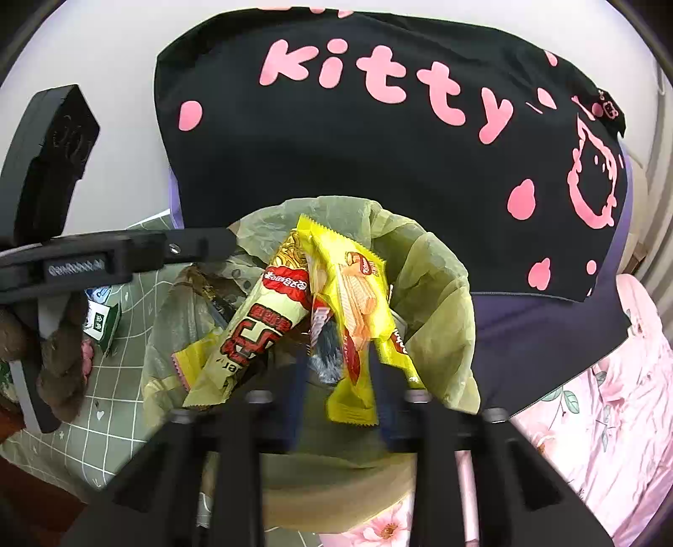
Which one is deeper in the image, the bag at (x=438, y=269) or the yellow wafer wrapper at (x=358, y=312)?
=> bag
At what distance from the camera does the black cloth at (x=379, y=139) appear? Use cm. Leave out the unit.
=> 21.7
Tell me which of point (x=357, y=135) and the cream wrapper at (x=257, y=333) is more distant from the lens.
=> point (x=357, y=135)
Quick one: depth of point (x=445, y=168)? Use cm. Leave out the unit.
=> 23.7
